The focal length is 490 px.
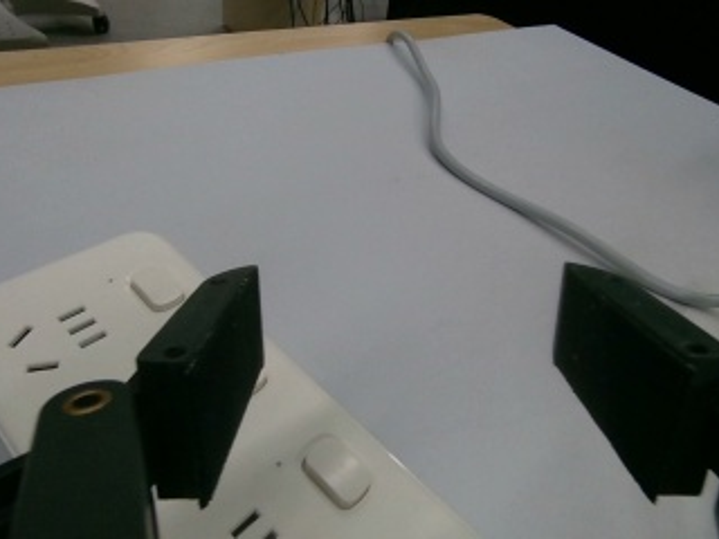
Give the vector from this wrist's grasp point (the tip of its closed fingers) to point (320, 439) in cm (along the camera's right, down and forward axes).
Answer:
(-2.1, 3.9, 2.1)

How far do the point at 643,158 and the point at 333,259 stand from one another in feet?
0.930

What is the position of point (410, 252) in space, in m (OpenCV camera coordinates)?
(0.025, -0.008, 0.245)

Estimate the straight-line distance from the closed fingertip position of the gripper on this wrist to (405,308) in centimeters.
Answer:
10.5

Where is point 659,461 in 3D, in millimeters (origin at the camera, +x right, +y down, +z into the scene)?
(46, 29, 73)

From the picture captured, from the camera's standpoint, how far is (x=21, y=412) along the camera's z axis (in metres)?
0.125

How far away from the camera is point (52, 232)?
0.696 ft

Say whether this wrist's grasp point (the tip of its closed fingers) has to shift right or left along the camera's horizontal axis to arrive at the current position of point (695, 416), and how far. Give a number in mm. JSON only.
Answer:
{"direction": "right", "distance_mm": 39}

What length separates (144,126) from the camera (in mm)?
283

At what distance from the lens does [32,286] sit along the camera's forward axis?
15.3 cm

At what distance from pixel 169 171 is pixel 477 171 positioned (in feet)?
0.608

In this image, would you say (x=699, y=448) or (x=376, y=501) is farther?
(x=376, y=501)

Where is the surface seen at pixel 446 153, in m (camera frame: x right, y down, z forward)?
(0.055, -0.074, 0.311)

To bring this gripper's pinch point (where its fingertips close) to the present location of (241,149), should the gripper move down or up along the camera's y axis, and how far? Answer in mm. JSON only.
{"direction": "up", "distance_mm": 77}

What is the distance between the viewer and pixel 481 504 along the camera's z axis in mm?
160

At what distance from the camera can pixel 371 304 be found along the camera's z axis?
0.705 feet

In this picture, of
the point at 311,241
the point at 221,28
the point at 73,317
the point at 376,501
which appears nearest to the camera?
the point at 376,501

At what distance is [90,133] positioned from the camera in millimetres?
269

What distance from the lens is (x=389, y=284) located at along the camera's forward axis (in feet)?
0.742

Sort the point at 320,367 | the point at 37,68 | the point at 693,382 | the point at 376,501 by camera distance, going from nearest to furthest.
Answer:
1. the point at 693,382
2. the point at 376,501
3. the point at 320,367
4. the point at 37,68

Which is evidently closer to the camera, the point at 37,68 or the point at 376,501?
the point at 376,501

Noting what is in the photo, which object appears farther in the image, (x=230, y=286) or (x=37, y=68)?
(x=37, y=68)

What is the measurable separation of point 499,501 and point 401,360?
0.062m

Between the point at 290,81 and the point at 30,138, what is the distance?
175 millimetres

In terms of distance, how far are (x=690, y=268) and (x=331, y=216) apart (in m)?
0.209

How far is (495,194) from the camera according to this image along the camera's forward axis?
292mm

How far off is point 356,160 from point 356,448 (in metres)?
0.198
